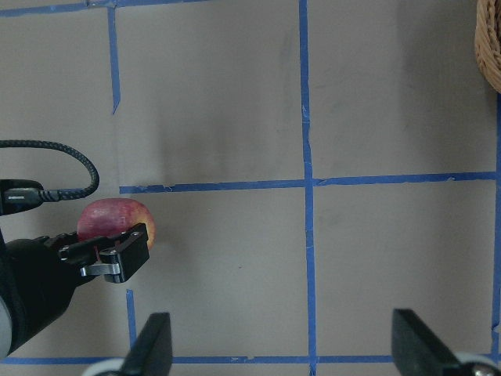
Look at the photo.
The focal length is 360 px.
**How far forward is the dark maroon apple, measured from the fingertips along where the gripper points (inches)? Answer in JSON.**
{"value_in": 9.0}

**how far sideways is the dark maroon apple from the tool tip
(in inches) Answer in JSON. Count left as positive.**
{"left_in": 6.6}

